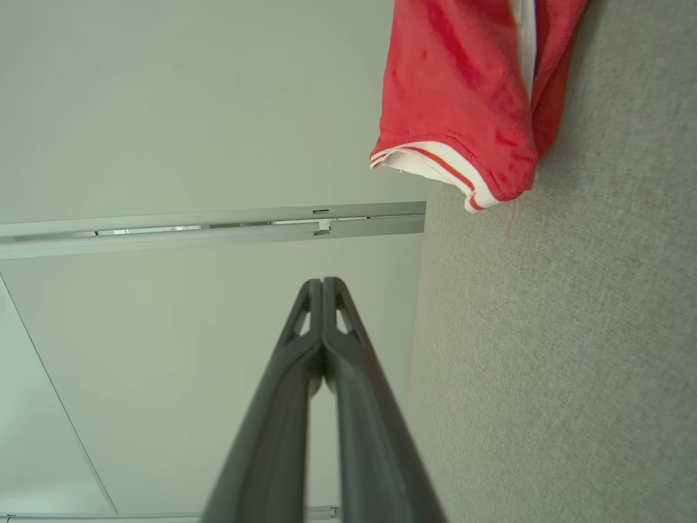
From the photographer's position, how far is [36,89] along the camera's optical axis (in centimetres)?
44.4

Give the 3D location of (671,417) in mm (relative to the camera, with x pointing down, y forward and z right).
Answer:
(54, 130, 112)

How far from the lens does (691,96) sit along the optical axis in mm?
112

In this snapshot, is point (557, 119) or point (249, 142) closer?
point (557, 119)

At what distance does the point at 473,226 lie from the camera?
24.3 centimetres

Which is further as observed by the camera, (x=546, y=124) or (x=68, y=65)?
(x=68, y=65)

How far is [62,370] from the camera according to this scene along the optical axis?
0.62 m

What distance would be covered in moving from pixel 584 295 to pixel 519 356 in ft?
0.20

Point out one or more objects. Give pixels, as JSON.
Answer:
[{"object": "garment", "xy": [464, 94]}]

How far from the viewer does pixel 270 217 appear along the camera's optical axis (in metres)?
0.56

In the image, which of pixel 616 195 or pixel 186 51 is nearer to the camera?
pixel 616 195

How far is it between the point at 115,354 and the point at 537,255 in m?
0.70

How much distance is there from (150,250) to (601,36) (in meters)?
0.59

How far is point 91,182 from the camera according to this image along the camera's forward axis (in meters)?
0.50

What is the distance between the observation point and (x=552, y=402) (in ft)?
0.61

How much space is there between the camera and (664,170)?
0.403 ft

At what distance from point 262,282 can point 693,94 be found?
55.7cm

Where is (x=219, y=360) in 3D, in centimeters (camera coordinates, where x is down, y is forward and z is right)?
(18.4, 64.3, -24.0)
